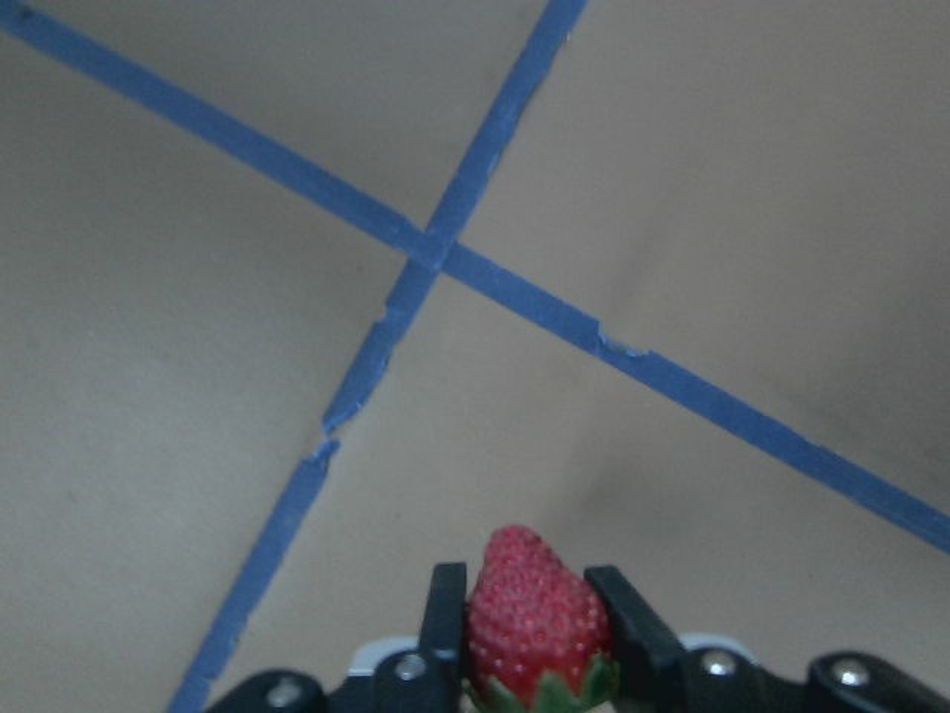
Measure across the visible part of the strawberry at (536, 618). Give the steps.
Physical size ≈ 2.8 cm
Edge pixels: (466, 618), (606, 618)
Size in the image = 606 − 466 = 140 px
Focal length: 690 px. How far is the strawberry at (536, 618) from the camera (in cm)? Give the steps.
Depth = focal length × physical size / size in the image = 690 × 2.8 / 140 = 13.8 cm
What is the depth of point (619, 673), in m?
0.140
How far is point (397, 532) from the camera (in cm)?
21.1
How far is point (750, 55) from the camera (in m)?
0.201
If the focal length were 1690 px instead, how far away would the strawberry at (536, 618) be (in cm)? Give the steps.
Depth = focal length × physical size / size in the image = 1690 × 2.8 / 140 = 33.8 cm
